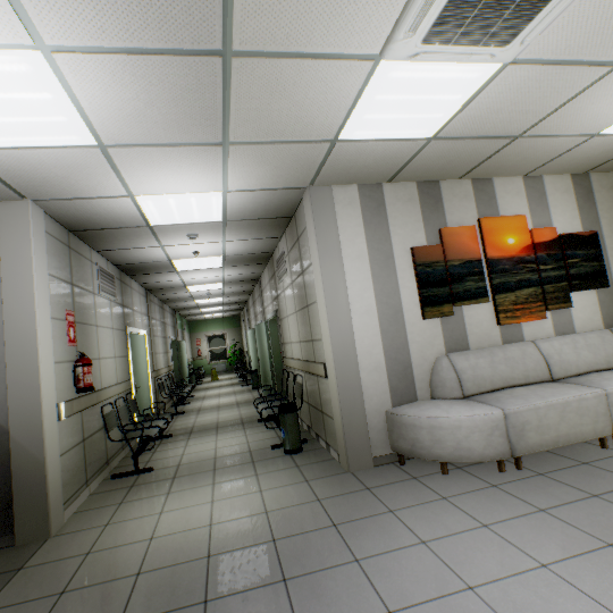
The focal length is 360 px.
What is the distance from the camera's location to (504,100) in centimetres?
312

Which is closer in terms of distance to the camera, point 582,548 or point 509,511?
point 582,548

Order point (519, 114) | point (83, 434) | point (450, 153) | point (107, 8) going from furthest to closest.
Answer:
1. point (83, 434)
2. point (450, 153)
3. point (519, 114)
4. point (107, 8)

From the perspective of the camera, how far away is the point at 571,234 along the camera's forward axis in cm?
504

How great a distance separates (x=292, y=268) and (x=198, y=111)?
3.31 m

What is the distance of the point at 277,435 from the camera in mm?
5978

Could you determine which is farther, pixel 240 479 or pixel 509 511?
pixel 240 479

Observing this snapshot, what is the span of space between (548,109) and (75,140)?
410cm

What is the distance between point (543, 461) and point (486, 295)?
6.25 feet

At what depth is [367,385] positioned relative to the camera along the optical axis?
423 cm

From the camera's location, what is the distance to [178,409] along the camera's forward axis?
1007cm

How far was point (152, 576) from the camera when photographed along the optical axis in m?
2.58

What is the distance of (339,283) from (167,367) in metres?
8.60

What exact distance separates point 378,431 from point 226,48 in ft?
12.6

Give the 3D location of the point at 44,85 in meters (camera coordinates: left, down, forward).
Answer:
(1.63, -1.37, 2.17)

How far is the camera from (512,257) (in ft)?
15.7

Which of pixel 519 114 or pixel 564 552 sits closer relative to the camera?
pixel 564 552

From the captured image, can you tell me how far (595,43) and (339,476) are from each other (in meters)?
4.26

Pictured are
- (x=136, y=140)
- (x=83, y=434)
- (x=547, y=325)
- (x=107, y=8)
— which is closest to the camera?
(x=107, y=8)

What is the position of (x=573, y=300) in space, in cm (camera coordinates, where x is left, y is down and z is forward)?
(-357, -9, 501)

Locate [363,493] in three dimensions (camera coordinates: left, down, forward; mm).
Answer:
(-537, 1769, 3498)

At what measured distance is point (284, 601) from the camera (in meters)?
2.19

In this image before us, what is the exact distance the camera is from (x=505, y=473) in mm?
3552
